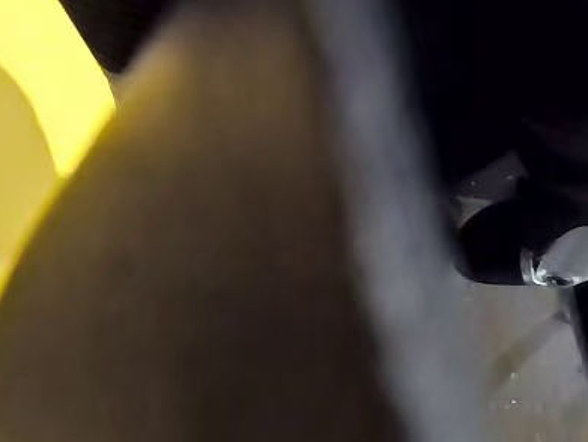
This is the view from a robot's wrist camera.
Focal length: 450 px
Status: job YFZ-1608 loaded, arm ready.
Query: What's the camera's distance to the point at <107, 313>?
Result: ~10.0 centimeters
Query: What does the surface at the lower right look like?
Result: It is a greyish surface with a few small bright specks and a darker streak.
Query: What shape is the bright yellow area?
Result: It is a curved band, like part of an arc.
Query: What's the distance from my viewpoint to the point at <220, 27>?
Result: ~8.7 centimeters
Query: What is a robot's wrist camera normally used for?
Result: It is used to let the robot see what its gripper is approaching or handling.
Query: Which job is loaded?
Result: Job YFZ-1608
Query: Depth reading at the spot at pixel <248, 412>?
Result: ~6.8 centimeters
